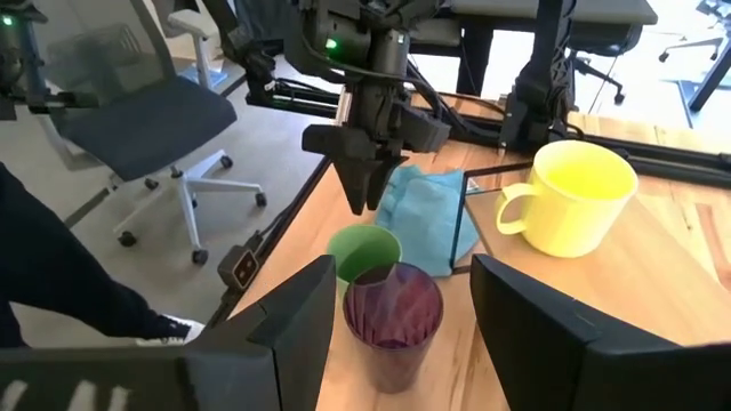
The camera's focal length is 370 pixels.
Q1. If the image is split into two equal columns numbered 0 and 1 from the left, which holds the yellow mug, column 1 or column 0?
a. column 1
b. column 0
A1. a

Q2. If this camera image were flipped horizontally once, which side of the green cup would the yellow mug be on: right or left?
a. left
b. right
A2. a

